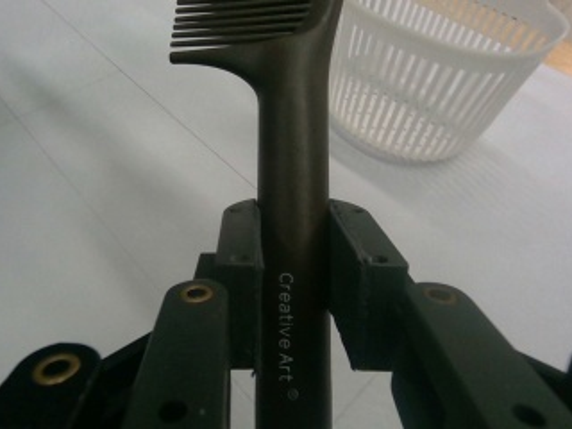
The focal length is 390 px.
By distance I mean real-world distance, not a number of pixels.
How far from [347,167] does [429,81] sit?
79 millimetres

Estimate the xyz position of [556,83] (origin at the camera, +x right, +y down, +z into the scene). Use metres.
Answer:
(0.241, -0.118, 0.364)

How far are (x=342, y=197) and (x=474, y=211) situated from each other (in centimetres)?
9.0

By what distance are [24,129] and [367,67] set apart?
251mm

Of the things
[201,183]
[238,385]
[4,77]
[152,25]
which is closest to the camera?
[238,385]

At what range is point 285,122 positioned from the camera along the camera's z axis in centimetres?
8.9

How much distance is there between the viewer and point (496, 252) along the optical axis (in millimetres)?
256

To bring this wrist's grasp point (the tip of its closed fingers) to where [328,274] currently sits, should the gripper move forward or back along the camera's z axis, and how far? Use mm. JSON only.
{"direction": "back", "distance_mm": 21}

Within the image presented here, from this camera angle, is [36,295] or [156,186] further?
[156,186]

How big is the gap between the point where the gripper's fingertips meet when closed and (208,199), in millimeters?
155

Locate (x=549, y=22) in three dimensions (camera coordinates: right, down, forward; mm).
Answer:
(156, -115, 243)

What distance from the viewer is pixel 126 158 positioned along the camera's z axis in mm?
271

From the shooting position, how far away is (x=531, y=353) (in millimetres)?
221

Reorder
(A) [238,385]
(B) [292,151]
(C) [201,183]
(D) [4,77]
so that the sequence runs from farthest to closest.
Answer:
(D) [4,77] > (C) [201,183] > (A) [238,385] > (B) [292,151]

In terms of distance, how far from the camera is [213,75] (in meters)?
0.331

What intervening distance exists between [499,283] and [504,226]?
0.045 m

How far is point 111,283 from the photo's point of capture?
0.218m

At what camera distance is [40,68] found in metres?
0.316

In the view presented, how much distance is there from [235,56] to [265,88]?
0.011 m

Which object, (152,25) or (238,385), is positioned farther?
(152,25)

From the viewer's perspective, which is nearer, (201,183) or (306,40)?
(306,40)

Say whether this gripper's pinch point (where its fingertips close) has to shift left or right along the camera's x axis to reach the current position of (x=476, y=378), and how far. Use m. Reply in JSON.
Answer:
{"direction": "right", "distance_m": 0.025}

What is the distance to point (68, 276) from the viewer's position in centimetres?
21.8

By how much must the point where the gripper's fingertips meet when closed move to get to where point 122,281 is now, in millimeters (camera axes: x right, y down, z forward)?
(-96, 33, 107)

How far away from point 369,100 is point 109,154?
185mm

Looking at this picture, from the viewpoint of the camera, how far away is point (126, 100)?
0.999 feet

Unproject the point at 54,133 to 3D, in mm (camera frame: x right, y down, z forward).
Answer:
(-174, -61, 278)
